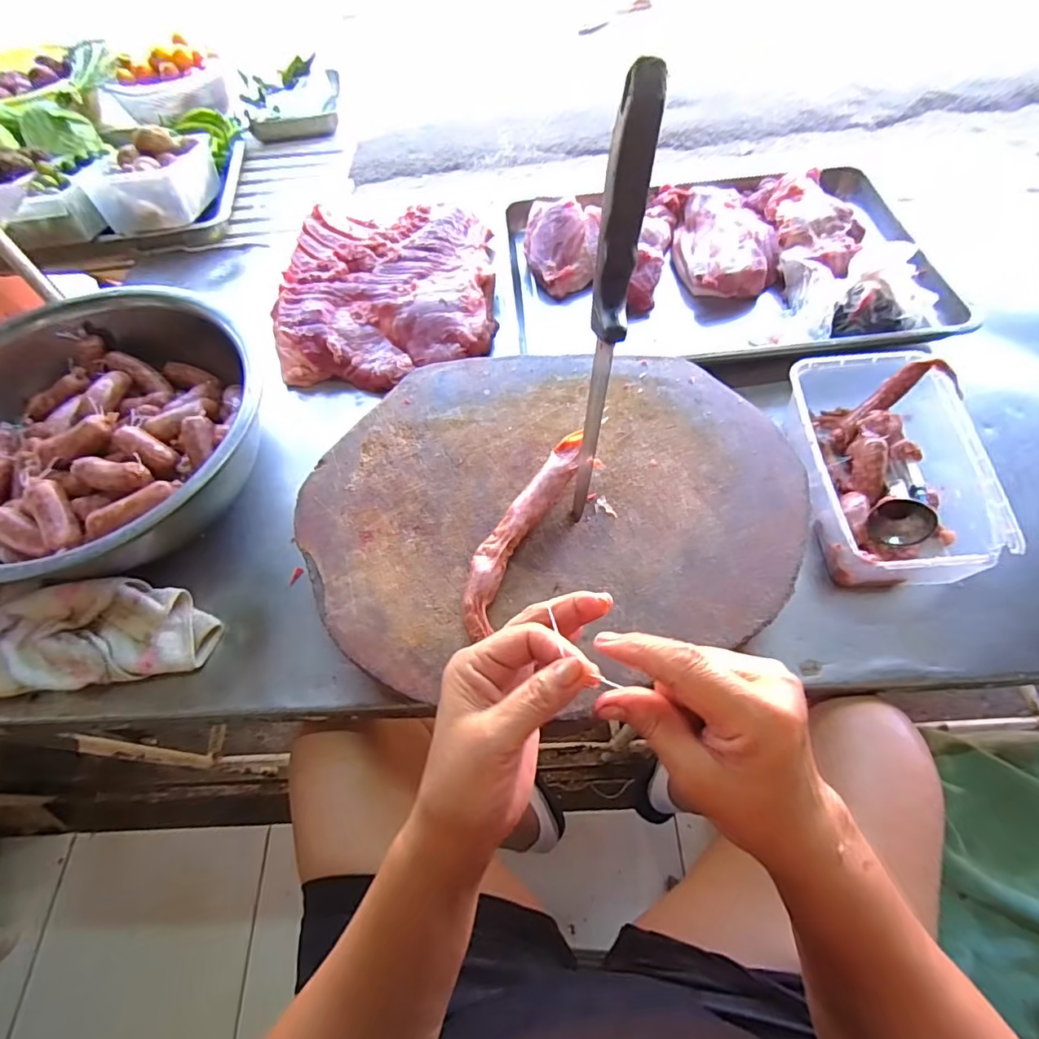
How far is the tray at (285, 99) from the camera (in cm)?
108.8
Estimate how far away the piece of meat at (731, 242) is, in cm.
76.6
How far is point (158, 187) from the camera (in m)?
0.84
